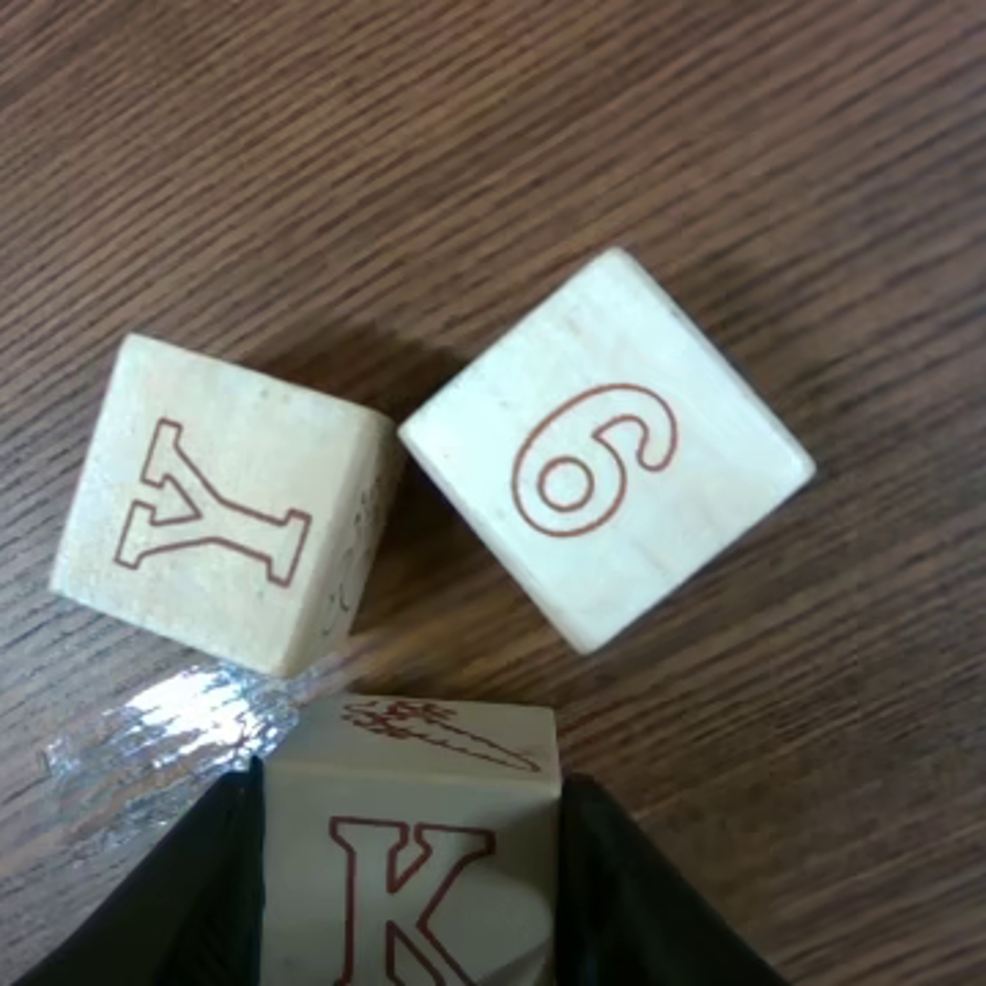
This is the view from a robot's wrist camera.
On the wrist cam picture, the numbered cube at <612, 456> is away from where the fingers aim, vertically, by 0.038 metres up.
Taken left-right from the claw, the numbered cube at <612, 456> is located 0.020 metres to the right.
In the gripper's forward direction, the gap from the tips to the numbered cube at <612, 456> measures 0.009 metres.
